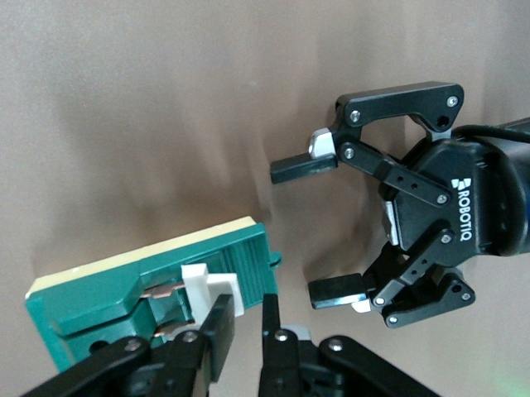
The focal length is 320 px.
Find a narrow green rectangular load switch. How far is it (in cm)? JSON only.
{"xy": [129, 294], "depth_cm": 14.3}
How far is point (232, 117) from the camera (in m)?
0.176
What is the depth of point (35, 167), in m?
0.150
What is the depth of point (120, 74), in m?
0.152
